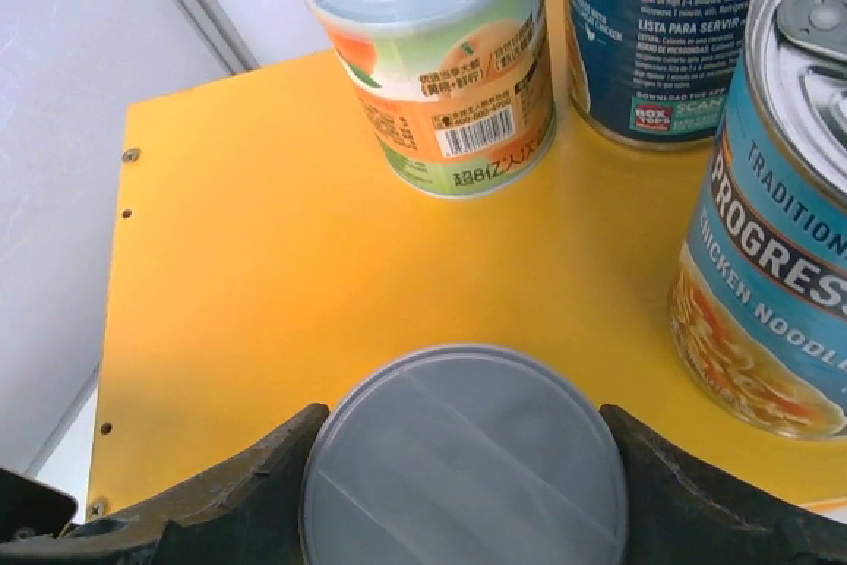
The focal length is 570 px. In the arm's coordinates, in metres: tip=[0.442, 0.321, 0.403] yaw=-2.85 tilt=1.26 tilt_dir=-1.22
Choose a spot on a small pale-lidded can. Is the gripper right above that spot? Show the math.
Small pale-lidded can: pixel (465, 513)
Spot straight below the gripper: (465, 415)
Gap right in the image: about 0.006 m
Gap up in the image: about -0.028 m
Image right, in the arm's axes = (cos(yaw), sin(yaw)) = (cos(-2.85), sin(-2.85)) = (-0.958, -0.287)
Image up, in the arm's axes = (-sin(yaw), cos(yaw)) = (0.287, -0.958)
Move = gap right * image right + gap up * image up = 0.006 * (-0.958, -0.287) + (-0.028) * (0.287, -0.958) = (-0.014, 0.025) m
Goal = tip + move = (0.442, 0.321) + (-0.014, 0.025) = (0.428, 0.346) m
Distance to move = sqrt((-0.014)^2 + 0.025^2) = 0.029 m
Lined up (within 0.02 m)? 0.029 >= 0.02, so no
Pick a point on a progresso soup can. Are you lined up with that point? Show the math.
Progresso soup can: pixel (819, 293)
Spot straight below the gripper: (465, 415)
Gap right in the image: about 0.075 m
Gap up in the image: about 0.010 m
Image right, in the arm's axes = (cos(yaw), sin(yaw)) = (cos(-2.85), sin(-2.85)) = (-0.958, -0.287)
Image up, in the arm's axes = (-sin(yaw), cos(yaw)) = (0.287, -0.958)
Move = gap right * image right + gap up * image up = 0.075 * (-0.958, -0.287) + 0.010 * (0.287, -0.958) = (-0.069, -0.031) m
Goal = tip + move = (0.442, 0.321) + (-0.069, -0.031) = (0.373, 0.290) m
Distance to move = sqrt((-0.069)^2 + (-0.031)^2) = 0.076 m
Lined up (within 0.02 m)? 0.076 >= 0.02, so no
